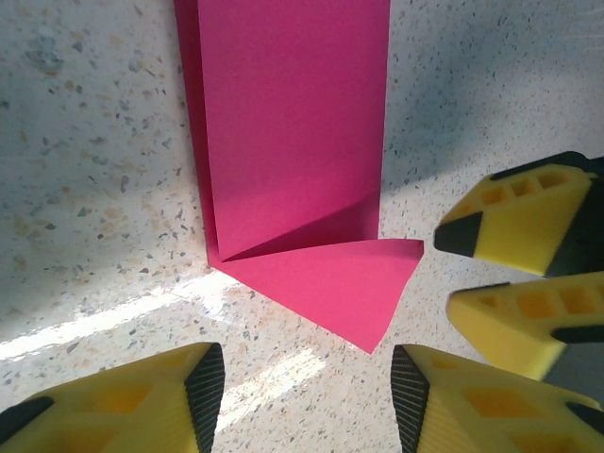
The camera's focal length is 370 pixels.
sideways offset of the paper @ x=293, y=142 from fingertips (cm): 0.6 to the left
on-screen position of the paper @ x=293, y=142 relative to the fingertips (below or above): above
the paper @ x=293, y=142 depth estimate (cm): 14.4
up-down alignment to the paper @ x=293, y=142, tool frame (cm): 3.7 up
